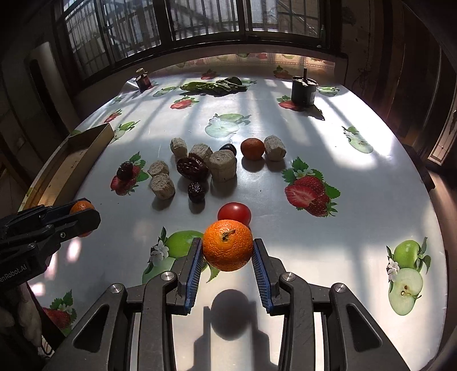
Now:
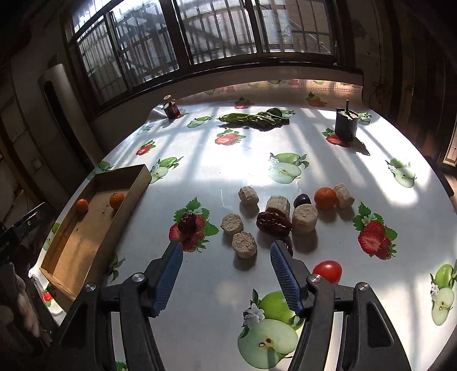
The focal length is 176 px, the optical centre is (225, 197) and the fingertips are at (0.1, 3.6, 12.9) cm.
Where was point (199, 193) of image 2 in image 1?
[142, 148]
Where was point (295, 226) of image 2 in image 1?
[211, 170]
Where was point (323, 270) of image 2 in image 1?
[229, 210]
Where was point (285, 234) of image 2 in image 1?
[202, 179]
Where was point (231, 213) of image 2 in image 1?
[158, 160]
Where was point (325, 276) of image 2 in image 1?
[231, 217]
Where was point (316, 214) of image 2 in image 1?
[233, 160]
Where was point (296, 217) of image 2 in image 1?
[210, 160]
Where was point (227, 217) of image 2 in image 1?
[154, 163]
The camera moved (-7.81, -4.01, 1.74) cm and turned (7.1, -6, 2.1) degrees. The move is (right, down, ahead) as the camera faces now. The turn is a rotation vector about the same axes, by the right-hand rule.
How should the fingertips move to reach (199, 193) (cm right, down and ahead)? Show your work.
Match in image 1: (142, 148)
Lens distortion: too large to triangulate
Depth by eye ≈ 28.9 cm
Right of the camera = (x - centre x) × depth / focal length = (199 - 225) × 28.9 / 176 = -4.3 cm
Down from the camera = (y - centre y) × depth / focal length = (193 - 197) × 28.9 / 176 = -0.7 cm
Offset = (right, down, depth) - fingertips = (-4.3, -0.7, 28.9) - (0.1, 3.6, 12.9) = (-4.4, -4.3, 16.0) cm
Is that point where the fingertips would close? no
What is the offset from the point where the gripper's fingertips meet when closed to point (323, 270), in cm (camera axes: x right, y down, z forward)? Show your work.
Match in image 1: (229, 210)
Lens distortion: too large to triangulate
Depth by eye ≈ 14.3 cm
Right of the camera ≈ 9.6 cm
Down from the camera ≈ 7.2 cm
Offset = (right, down, depth) - fingertips = (9.6, 7.2, 14.3) - (0.1, 3.6, 12.9) = (9.5, 3.6, 1.4) cm
Is that point where the fingertips would close? no
